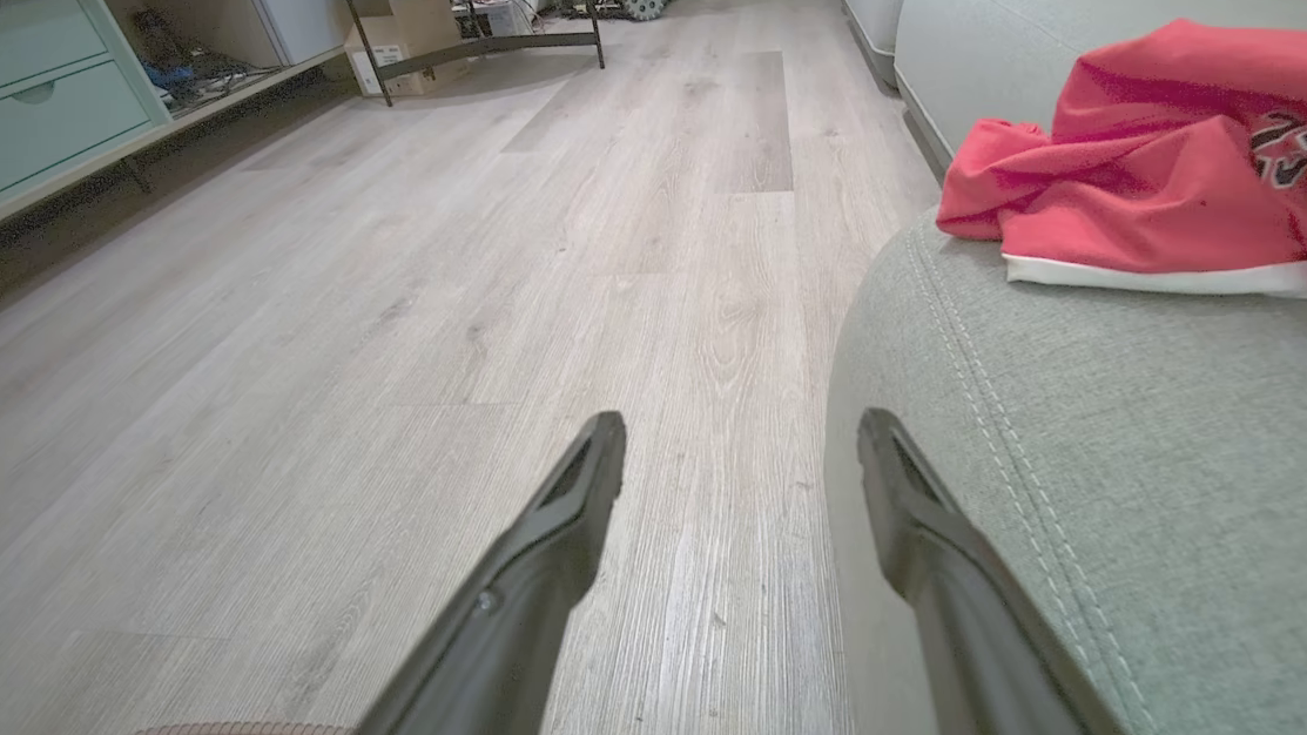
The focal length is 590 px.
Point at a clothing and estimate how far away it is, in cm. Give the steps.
Location: (1261, 156)
Opposite edges: (1210, 293), (1269, 29)
Size in pixels = √((1269 - 1210)² + (293 - 29)²) = 271 px
Actual size ≈ 9.5 cm
Distance = focal length · actual size / size in pixels = 590 · 9.5 / 271 = 20.7 cm
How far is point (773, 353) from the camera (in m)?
0.800
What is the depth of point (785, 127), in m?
1.501
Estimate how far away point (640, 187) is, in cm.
127.2
